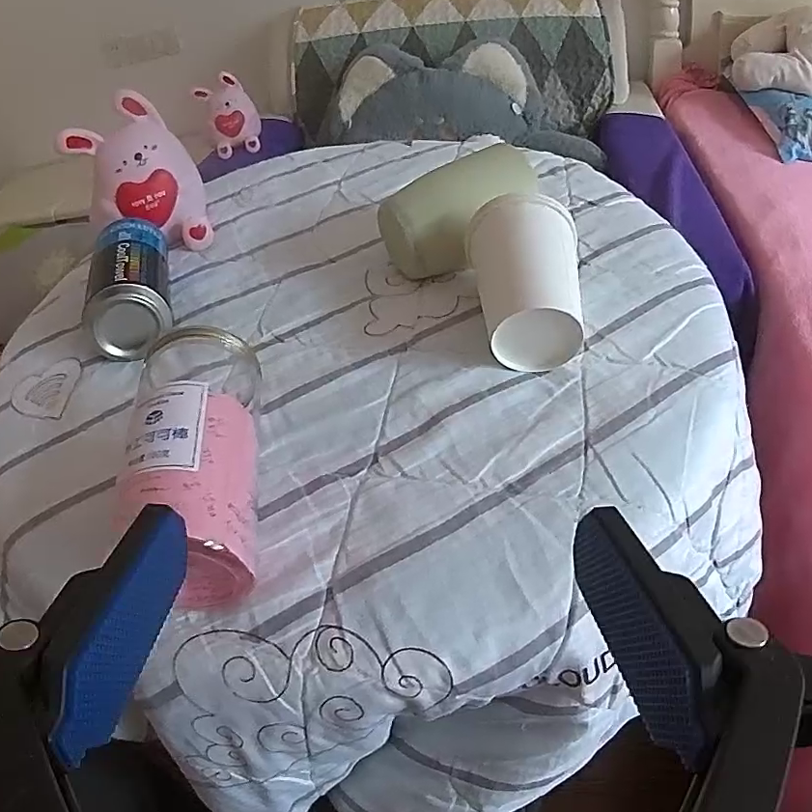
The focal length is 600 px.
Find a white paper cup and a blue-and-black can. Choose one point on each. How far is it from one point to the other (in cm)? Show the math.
White paper cup: at (520, 239), depth ≈ 33.4 cm
Blue-and-black can: at (128, 314), depth ≈ 37.7 cm
Offset across the image ≈ 25.3 cm
Depth offset = 37.7 − 33.4 = 4.3 cm
Distance = √(offset across the image² + depth offset²) = √(25.3² + 4.3²) = 25.7 cm
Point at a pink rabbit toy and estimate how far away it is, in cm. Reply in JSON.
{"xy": [145, 175], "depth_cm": 48.0}
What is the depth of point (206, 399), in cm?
27.2
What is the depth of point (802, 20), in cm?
83.0
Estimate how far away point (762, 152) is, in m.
0.841
